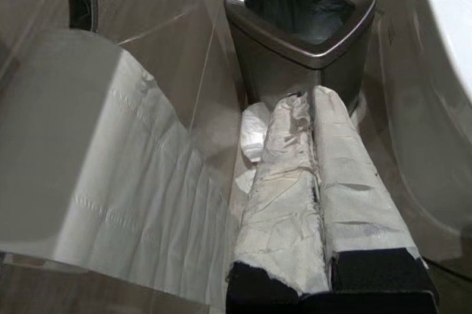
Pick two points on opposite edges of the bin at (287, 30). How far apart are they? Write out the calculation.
True size ≈ 22.7 cm
Endpoints: (229, 25), (368, 37)
Size in the image = sqrt((368 - 229)^2 + (37 - 25)^2) = 140 px
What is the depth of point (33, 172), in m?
0.161
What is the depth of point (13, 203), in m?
0.154
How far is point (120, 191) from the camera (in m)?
0.190
